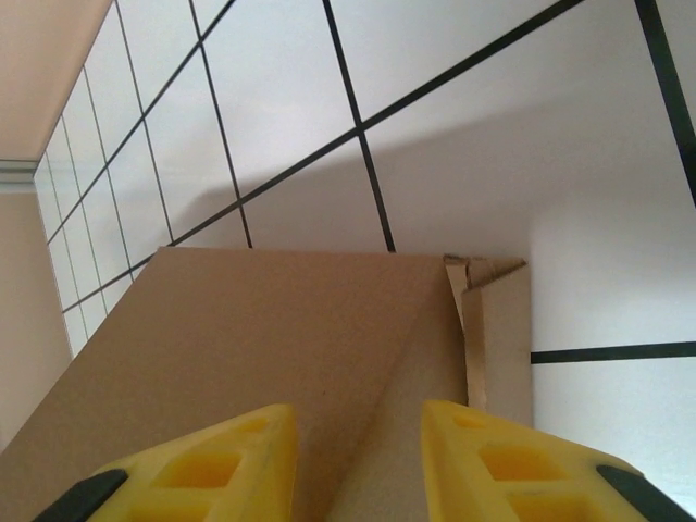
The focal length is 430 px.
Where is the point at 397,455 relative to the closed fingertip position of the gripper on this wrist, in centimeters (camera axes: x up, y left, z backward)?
(-1.3, -1.0, -1.4)

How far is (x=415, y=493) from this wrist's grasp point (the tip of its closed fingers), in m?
0.035

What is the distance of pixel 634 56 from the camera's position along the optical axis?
11.1 centimetres

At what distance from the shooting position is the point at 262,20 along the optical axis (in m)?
0.212

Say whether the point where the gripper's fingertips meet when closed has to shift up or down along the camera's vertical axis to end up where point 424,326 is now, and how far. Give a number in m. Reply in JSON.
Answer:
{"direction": "up", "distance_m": 0.018}

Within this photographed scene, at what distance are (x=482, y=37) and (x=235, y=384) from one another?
136mm

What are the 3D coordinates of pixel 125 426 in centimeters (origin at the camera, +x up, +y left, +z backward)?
(-5.7, 7.8, -14.9)

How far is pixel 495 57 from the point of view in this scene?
0.136m

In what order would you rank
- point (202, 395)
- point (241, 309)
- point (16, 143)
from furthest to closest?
point (16, 143), point (241, 309), point (202, 395)

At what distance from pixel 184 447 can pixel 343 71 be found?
159 mm

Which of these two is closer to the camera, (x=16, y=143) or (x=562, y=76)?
(x=562, y=76)

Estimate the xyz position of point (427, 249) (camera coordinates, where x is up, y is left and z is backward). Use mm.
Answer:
(6, -31, -165)

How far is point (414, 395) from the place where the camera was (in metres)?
0.113

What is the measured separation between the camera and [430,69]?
153 millimetres

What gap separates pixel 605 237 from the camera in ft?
0.400

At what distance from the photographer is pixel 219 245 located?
0.897 ft

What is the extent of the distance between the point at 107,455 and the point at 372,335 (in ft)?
0.332

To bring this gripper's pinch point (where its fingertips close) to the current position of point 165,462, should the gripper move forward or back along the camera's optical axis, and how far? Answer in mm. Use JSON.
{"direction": "back", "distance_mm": 26}

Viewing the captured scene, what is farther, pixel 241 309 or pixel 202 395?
pixel 241 309

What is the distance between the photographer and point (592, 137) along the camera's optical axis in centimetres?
12.1

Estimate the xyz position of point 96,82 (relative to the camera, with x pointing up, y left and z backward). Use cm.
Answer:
(16.5, 22.6, -38.3)

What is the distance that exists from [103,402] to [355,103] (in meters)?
0.156

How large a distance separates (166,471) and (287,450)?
0.024m

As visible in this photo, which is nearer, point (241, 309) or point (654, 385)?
point (654, 385)

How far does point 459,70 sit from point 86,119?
0.407 meters

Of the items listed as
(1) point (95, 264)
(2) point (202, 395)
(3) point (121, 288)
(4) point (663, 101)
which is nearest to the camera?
(4) point (663, 101)

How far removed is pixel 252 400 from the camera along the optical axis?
0.414 feet
